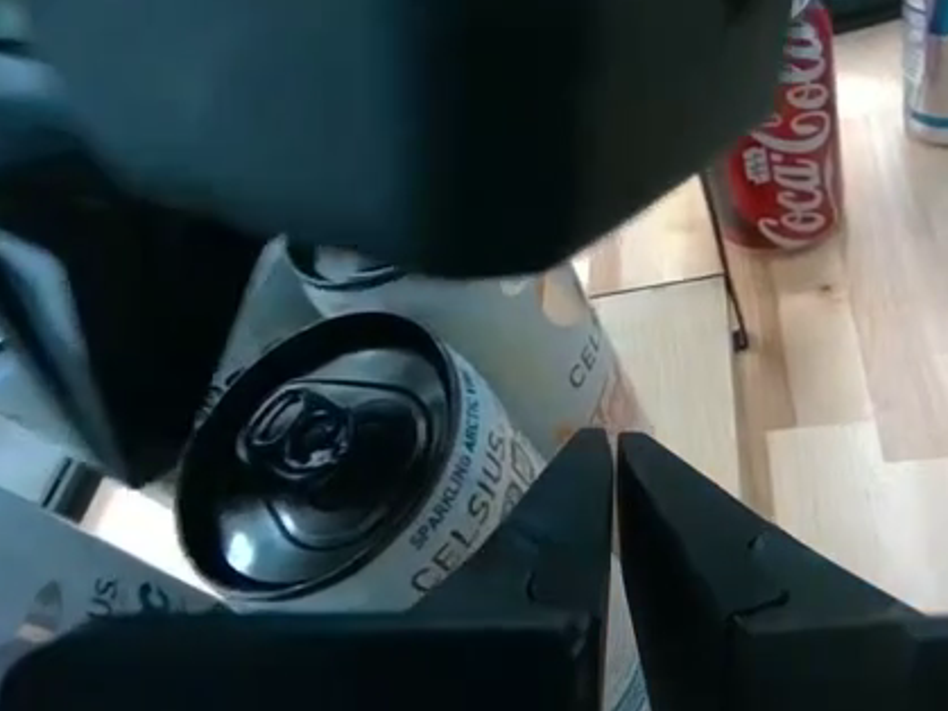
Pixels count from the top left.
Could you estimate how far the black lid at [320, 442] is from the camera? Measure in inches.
5

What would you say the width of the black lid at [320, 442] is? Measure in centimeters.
5

